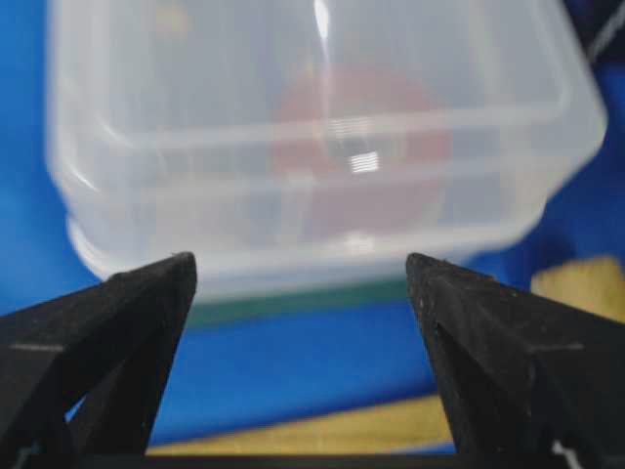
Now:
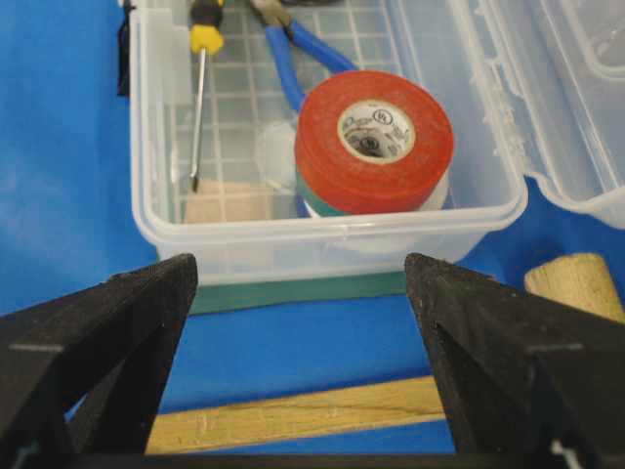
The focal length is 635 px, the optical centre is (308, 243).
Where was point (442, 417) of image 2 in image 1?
[438, 445]
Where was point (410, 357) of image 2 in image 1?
[403, 372]
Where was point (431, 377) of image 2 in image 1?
[425, 397]
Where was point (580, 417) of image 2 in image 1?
on the gripper
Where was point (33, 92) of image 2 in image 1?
out of view
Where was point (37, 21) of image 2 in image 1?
out of view
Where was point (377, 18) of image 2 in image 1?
out of view
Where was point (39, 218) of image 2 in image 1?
out of view
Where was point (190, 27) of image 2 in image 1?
out of view
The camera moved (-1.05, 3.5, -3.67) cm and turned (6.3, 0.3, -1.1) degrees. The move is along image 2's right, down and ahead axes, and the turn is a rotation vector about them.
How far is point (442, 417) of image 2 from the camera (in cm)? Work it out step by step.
In image 1: (438, 445)
Lens distortion: small
Corrected for the turn = (438, 445) rotated by (-6.3, -0.3, 1.1) degrees = (435, 527)
Shift in y = 527 - 417 = 110 px
Pixels from centre = 527 - 243 = 284 px
Depth = (focal length * move down - pixels from centre * move ahead) / shift = (635 * 3.5 - 284 * (-3.67)) / 110 = (2222.5 - (-1042.28)) / 110 = 3264.78 / 110 = 29.7 cm
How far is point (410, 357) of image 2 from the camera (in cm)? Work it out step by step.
In image 1: (403, 372)
Lens distortion: small
Corrected for the turn = (403, 372) rotated by (-6.3, -0.3, 1.1) degrees = (399, 448)
Shift in y = 448 - 357 = 91 px
Pixels from centre = 448 - 243 = 205 px
Depth = (focal length * move down - pixels from centre * move ahead) / shift = (635 * 3.5 - 205 * (-3.67)) / 91 = (2222.5 - (-752.35)) / 91 = 2974.85 / 91 = 32.7 cm
